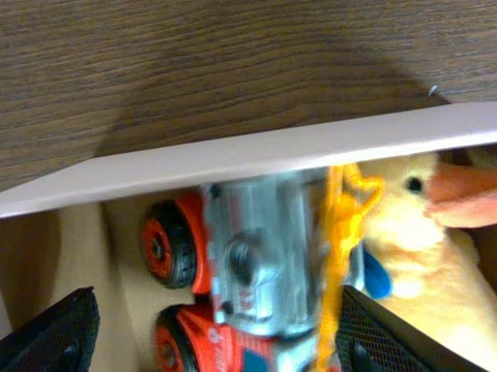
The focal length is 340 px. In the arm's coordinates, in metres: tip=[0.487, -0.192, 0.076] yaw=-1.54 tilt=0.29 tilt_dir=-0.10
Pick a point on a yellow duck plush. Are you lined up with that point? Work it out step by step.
Yellow duck plush: pixel (440, 195)
Spot straight below the gripper: (210, 225)
Gap right in the image ~ 0.087 m
Gap up in the image ~ 0.025 m
Image right, in the arm's axes = (cos(yaw), sin(yaw)) = (cos(-1.54), sin(-1.54)) = (0.031, -1.000)
Image up, in the arm's axes = (-sin(yaw), cos(yaw)) = (1.000, 0.031)
Move = gap right * image right + gap up * image up = 0.087 * (0.031, -1.000) + 0.025 * (1.000, 0.031) = (0.028, -0.086) m
Target = tip + move = (0.487, -0.192) + (0.028, -0.086) = (0.515, -0.278) m
Distance to move = sqrt(0.028**2 + (-0.086)**2) = 0.090 m
Lined up (within 0.02 m)? 0.090 >= 0.02, so no
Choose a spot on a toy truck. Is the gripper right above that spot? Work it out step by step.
Toy truck: pixel (256, 210)
Spot straight below the gripper: (210, 225)
Gap right in the image ~ 0.014 m
Gap up in the image ~ 0.025 m
Image right, in the arm's axes = (cos(yaw), sin(yaw)) = (cos(-1.54), sin(-1.54)) = (0.031, -1.000)
Image up, in the arm's axes = (-sin(yaw), cos(yaw)) = (1.000, 0.031)
Move = gap right * image right + gap up * image up = 0.014 * (0.031, -1.000) + 0.025 * (1.000, 0.031) = (0.025, -0.013) m
Target = tip + move = (0.487, -0.192) + (0.025, -0.013) = (0.512, -0.205) m
Distance to move = sqrt(0.025**2 + (-0.013)**2) = 0.028 m
Lined up (within 0.02 m)? 0.028 >= 0.02, so no
